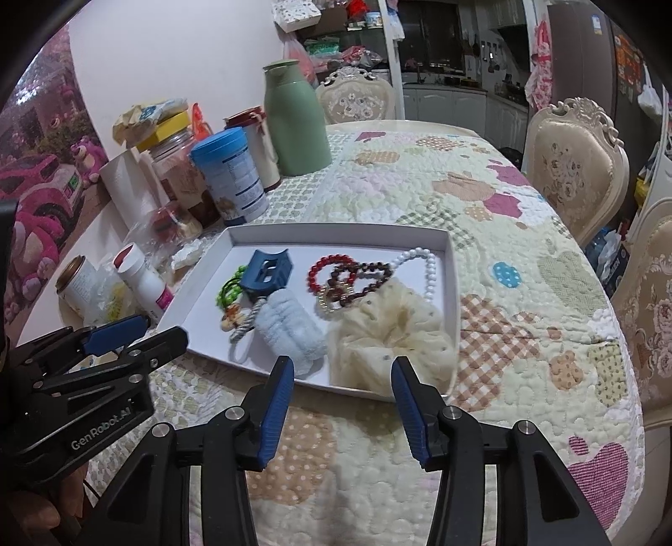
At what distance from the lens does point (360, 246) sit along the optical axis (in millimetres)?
345

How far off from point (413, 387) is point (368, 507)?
14.8 cm

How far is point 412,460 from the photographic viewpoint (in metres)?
0.176

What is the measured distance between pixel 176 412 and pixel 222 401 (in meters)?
0.067

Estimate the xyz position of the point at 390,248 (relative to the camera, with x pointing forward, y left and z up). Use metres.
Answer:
(0.334, -0.069, 0.066)

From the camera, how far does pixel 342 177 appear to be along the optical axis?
1.636 ft

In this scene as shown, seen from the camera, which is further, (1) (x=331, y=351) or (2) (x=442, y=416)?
(1) (x=331, y=351)

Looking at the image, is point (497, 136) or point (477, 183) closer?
point (477, 183)

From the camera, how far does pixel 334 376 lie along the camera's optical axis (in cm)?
23.2

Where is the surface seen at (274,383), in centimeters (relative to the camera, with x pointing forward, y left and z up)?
(9.6, 2.5, -3.3)

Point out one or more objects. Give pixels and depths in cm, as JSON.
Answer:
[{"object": "light blue scrunchie", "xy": [289, 327], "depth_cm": 23.2}, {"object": "cream scrunchie", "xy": [391, 331], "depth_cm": 22.1}, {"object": "white tray", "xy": [198, 302], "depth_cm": 33.6}]

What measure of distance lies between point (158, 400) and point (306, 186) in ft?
1.525

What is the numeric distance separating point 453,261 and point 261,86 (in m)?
1.123

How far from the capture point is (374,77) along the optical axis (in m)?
1.089

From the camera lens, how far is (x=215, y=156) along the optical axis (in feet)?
1.128

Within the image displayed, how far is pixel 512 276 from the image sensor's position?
27.3 centimetres

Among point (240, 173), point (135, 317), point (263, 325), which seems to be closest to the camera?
point (135, 317)

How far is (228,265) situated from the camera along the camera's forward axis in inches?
14.78
